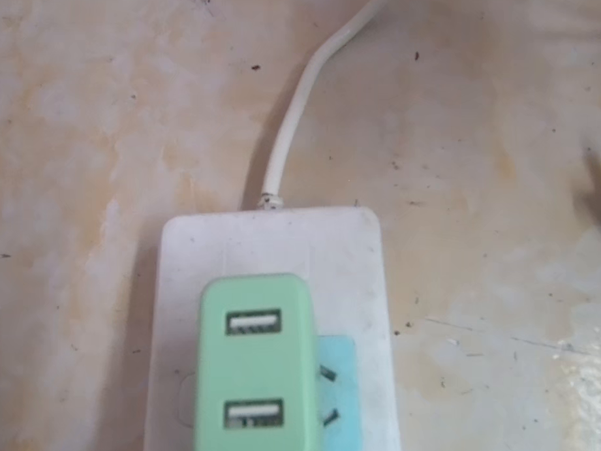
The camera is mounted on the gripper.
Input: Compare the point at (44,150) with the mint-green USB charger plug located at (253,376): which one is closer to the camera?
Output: The mint-green USB charger plug located at (253,376)
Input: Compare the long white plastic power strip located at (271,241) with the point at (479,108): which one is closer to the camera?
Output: The long white plastic power strip located at (271,241)
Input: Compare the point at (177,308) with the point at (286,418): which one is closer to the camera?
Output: The point at (286,418)
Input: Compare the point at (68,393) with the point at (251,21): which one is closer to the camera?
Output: The point at (68,393)
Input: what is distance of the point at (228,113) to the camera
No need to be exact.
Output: 8in
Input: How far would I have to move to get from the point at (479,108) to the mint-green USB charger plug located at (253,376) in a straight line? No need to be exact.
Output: 6in
